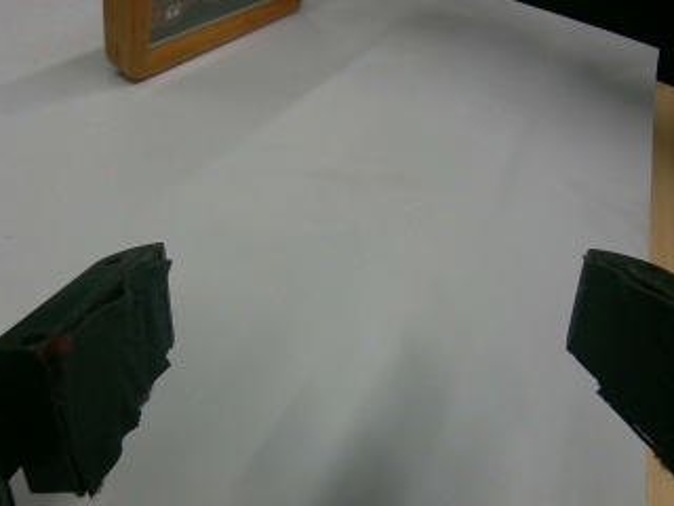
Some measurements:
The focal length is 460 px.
Give me the depth of point (x=586, y=317). I need it in m. 0.090 meters
Please identify which of point (x=653, y=243) and point (x=266, y=403) is nearest the camera. point (x=266, y=403)
Would point (x=548, y=382) be farther from the viewpoint than point (x=635, y=104)? nope
How far is point (x=266, y=403) located from point (x=653, y=243) (m)? 0.225 meters
Figure out whether point (x=504, y=192) or point (x=616, y=74) is nearer the camera. point (x=504, y=192)
I'd like to know the distance between point (x=616, y=74) and point (x=548, y=382). I need it in m. 0.321 meters
